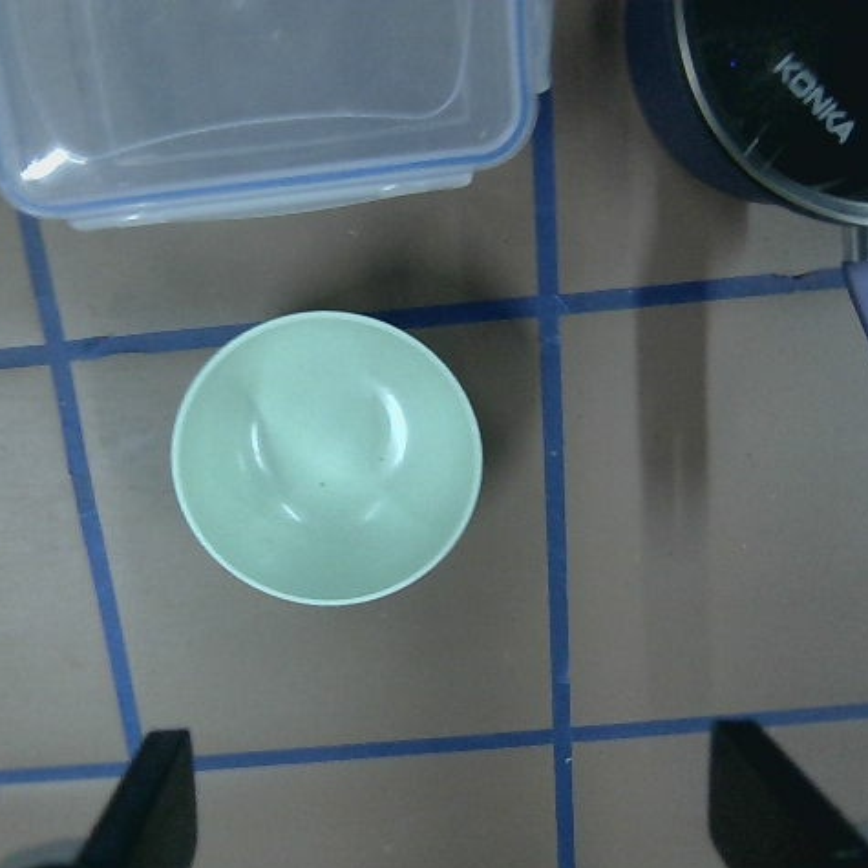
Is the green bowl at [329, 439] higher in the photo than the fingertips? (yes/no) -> Yes.
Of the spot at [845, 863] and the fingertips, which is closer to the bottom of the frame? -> The spot at [845, 863].
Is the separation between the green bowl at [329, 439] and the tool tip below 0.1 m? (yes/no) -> No.
